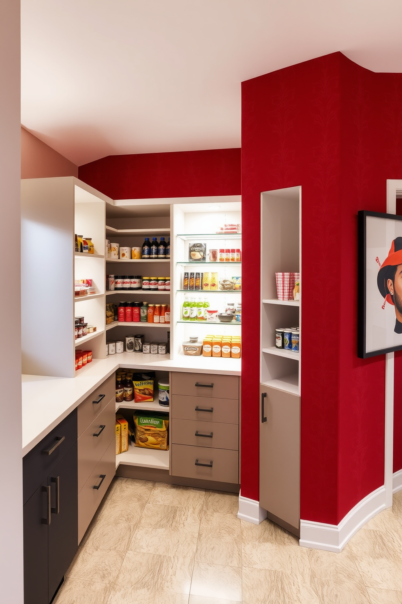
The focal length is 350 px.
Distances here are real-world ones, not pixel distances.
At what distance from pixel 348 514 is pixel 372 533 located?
0.68 ft

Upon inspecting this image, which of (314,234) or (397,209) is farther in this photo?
(397,209)

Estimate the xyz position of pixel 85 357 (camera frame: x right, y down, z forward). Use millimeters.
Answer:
(-849, 409, 2543)

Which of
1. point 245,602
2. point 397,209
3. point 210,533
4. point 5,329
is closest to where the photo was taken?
point 5,329

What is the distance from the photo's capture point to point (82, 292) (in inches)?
95.3

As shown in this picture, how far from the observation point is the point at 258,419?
2.19 meters

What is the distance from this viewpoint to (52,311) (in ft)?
7.35

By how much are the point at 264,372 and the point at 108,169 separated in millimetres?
2387

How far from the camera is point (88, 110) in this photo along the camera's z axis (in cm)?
239

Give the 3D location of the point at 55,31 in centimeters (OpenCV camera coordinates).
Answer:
(-69, -128, 164)

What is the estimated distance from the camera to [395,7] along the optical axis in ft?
5.11

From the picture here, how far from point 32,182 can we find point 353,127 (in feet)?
6.51

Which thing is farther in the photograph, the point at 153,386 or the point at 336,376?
the point at 153,386

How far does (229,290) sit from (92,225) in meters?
1.20

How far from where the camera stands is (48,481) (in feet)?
5.10

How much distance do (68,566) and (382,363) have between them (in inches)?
84.0

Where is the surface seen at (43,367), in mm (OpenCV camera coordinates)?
(-1040, 429, 2283)

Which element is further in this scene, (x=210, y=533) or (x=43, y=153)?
(x=43, y=153)

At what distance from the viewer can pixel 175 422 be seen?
2.53 metres

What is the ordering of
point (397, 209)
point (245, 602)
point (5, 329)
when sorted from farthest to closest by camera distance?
1. point (397, 209)
2. point (245, 602)
3. point (5, 329)

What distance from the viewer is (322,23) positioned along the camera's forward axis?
1.64 metres

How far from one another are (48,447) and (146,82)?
6.86 feet

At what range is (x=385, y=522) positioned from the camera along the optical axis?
2176 millimetres
